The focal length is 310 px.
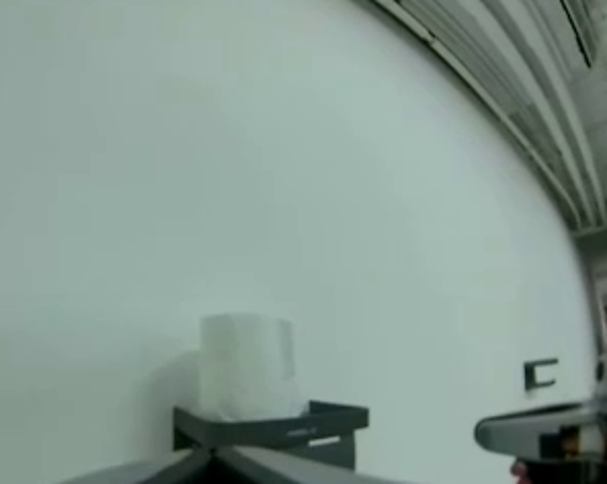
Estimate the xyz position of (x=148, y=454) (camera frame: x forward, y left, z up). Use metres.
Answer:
(0.232, 0.141, -0.211)

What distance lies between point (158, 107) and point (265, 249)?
254 mm

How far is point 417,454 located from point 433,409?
0.098 meters

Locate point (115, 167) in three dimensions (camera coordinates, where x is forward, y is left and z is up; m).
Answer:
(0.323, 0.215, 0.099)

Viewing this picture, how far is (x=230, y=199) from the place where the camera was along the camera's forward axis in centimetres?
41.5

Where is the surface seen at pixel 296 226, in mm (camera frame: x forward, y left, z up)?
(477, 10, 23)

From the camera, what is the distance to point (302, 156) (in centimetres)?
55.3

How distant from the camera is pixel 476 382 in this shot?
0.722 m

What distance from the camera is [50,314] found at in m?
0.220

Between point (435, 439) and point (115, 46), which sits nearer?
point (115, 46)

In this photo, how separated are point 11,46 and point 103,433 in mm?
539

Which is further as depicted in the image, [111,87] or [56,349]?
[111,87]

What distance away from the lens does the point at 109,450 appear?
21.0cm

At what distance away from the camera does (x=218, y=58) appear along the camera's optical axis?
53.5 cm

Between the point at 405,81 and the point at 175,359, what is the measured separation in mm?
1207

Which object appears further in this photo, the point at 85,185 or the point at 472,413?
the point at 472,413

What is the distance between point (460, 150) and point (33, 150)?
4.277 ft

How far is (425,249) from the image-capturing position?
725 millimetres

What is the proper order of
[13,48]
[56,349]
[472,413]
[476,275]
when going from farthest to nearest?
[476,275]
[472,413]
[13,48]
[56,349]

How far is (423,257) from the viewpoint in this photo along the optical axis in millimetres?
705

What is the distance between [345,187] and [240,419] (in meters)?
0.468

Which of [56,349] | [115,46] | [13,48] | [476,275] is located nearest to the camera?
[56,349]

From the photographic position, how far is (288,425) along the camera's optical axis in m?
0.229
